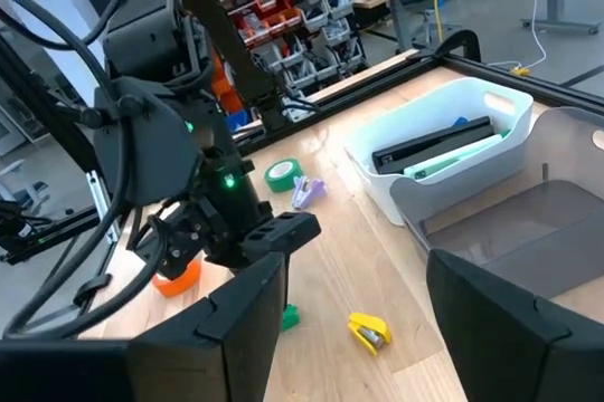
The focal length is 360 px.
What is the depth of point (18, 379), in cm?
3.6
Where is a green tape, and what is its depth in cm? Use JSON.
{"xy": [280, 174], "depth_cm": 58.0}
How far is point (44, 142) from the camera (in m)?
4.507
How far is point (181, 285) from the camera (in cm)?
47.0
